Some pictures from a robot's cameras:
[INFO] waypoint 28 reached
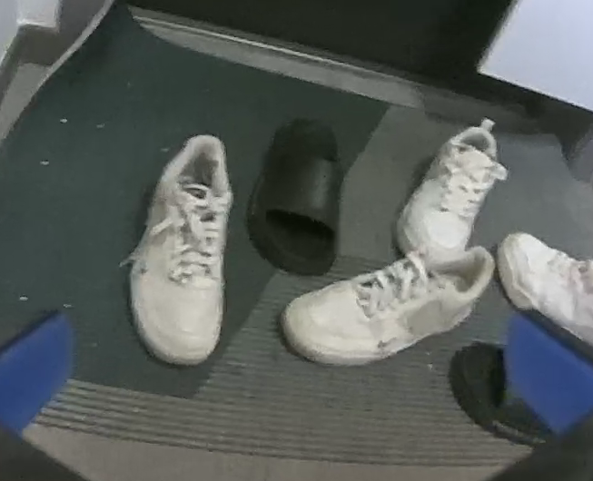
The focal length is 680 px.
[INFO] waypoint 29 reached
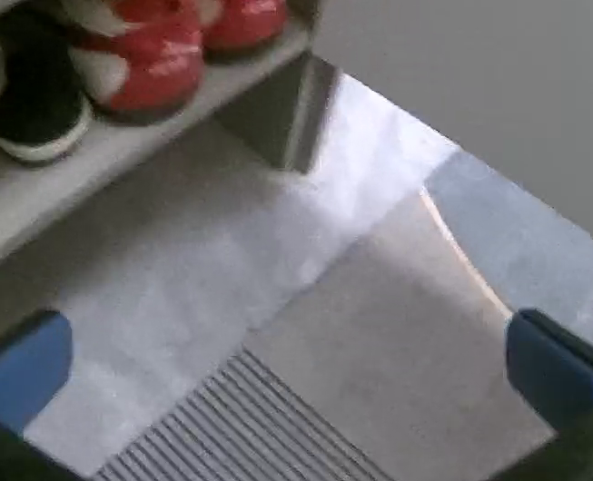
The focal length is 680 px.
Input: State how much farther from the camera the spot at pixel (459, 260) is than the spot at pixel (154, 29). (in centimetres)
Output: 19.9 cm
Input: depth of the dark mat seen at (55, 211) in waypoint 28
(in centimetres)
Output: 79.1 cm
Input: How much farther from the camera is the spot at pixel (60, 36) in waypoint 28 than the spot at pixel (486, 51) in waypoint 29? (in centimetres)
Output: 48.3 cm
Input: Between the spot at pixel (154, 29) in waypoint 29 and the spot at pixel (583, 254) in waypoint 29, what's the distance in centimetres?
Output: 45.4 cm
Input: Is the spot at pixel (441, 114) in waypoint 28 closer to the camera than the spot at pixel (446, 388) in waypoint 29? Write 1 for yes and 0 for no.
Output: 0
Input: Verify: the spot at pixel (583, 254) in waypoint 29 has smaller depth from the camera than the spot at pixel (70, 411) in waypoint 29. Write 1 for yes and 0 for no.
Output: 0
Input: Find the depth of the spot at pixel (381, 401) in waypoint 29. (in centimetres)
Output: 51.5 cm
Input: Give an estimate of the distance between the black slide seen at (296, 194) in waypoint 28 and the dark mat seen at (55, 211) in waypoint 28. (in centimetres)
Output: 31.1 cm
